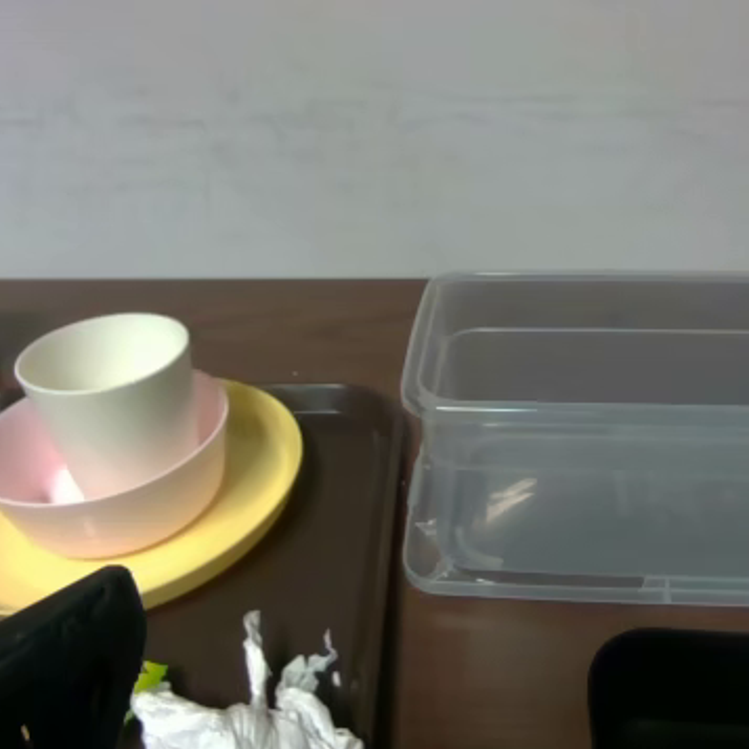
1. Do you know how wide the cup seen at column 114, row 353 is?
about 6.6 cm
